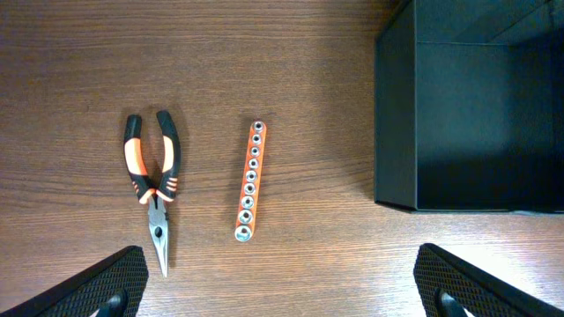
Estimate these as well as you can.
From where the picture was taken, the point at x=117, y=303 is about 0.082 m away.
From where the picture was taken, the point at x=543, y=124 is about 0.312 m away.
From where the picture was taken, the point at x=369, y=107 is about 0.310 m away.
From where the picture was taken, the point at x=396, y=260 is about 0.300 m away.
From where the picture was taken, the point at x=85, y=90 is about 0.303 m away.
